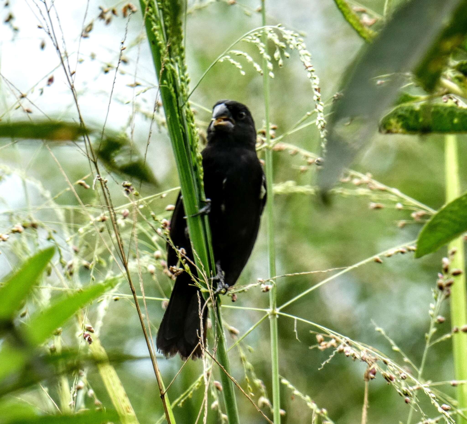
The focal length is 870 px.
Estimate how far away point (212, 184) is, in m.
0.396
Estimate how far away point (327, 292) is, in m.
0.554
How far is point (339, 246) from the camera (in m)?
0.551
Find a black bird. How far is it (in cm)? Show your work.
Position in the image: (225, 223)
Edges: (180, 356), (248, 109)
Size in pixels = sqrt((248 - 180)**2 + (356 - 109)**2) = 256 px
Actual size ~ 11.8 cm
Depth = focal length * actual size / size in pixels = 870 * 11.8 / 256 = 40.1 cm
